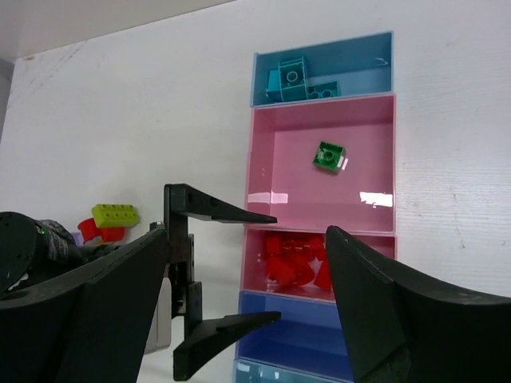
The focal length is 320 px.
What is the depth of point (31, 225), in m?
0.201
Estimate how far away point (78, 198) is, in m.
0.597
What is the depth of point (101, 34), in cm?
64.0
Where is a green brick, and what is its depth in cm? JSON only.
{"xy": [330, 155], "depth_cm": 40.7}
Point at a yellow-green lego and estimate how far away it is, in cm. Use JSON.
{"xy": [108, 215], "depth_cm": 47.8}
